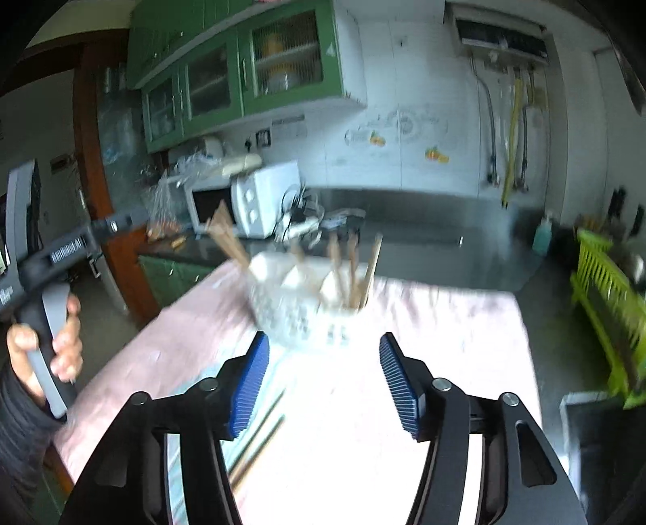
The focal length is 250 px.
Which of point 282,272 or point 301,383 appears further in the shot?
point 282,272

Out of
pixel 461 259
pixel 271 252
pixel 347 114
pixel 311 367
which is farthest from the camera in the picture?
pixel 347 114

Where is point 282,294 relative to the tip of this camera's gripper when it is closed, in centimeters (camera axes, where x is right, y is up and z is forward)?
(-5.7, 0.9, 21.7)

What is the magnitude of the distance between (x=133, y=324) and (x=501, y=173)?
2.464 metres

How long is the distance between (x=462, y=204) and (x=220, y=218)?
91.6 centimetres

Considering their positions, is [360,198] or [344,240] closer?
[344,240]

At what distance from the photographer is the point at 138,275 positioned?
1109mm

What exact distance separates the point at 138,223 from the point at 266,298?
226mm

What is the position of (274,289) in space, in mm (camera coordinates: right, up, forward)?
(-67, -21, 347)

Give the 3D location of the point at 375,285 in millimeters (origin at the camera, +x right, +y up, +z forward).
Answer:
(121, -24, 558)

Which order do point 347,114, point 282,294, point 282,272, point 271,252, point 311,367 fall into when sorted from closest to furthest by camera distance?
1. point 282,294
2. point 311,367
3. point 282,272
4. point 271,252
5. point 347,114

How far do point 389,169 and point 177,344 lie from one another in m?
0.957

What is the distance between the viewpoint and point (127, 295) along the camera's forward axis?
109.6cm

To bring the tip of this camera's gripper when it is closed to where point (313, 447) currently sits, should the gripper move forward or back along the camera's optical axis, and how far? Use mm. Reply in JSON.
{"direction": "forward", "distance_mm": 130}

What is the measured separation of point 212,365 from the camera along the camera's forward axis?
387 millimetres

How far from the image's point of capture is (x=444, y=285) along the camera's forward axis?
0.553 m

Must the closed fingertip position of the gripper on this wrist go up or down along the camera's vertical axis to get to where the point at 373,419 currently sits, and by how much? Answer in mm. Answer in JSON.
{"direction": "down", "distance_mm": 156}

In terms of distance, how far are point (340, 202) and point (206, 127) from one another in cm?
67.0

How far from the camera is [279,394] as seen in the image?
0.334 meters

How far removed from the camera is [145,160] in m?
1.089

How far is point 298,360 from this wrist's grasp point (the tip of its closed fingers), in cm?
28.4

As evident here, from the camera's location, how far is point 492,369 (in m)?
0.313

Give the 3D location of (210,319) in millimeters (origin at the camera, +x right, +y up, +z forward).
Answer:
(-242, -97, 499)

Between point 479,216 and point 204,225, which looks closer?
point 479,216

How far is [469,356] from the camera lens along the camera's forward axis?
34.7cm

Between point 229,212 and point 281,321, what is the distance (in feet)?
2.230

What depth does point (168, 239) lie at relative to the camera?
108.4 centimetres
